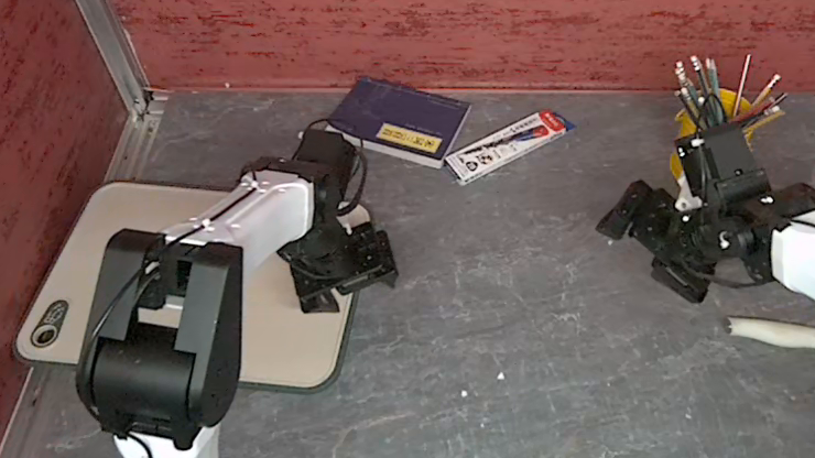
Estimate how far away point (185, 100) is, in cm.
122.2
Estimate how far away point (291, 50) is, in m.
1.211
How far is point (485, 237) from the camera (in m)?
1.066
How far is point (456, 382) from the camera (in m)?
0.939
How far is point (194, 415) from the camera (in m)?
0.534
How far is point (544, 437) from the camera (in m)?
0.898
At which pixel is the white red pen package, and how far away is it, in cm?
(528, 134), 116.2 cm
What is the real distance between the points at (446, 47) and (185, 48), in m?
0.398
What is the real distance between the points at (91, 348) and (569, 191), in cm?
70.4
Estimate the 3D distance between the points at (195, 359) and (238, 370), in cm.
5.8
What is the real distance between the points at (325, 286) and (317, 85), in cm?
46.3
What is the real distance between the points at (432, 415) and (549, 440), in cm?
13.5
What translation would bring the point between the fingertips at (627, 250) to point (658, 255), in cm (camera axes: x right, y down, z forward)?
1.3, -0.5, -10.2
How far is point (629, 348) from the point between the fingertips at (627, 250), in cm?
13.2
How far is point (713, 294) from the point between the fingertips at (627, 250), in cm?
16.7
